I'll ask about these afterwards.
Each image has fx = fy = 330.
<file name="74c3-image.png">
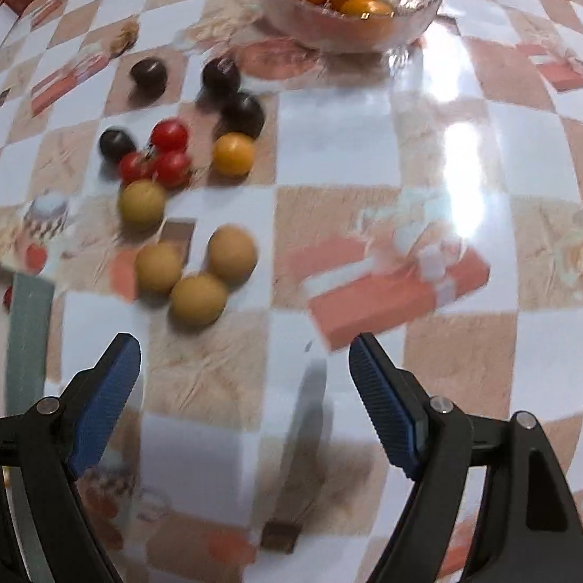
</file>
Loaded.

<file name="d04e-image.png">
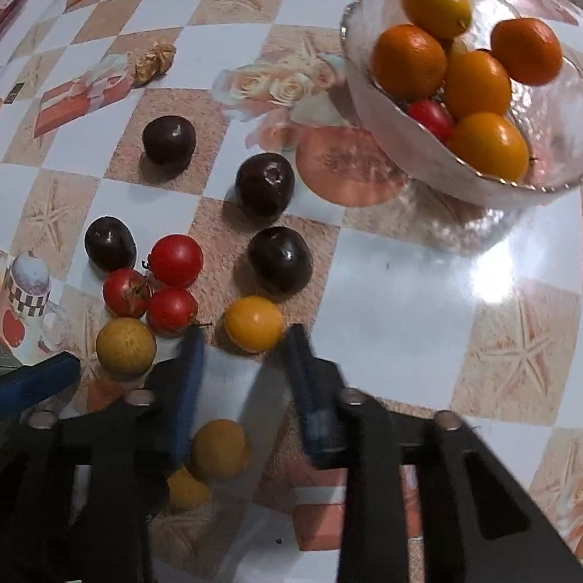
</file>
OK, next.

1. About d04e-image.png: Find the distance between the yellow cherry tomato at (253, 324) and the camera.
11.7 cm
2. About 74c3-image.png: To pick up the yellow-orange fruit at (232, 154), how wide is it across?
2.2 cm
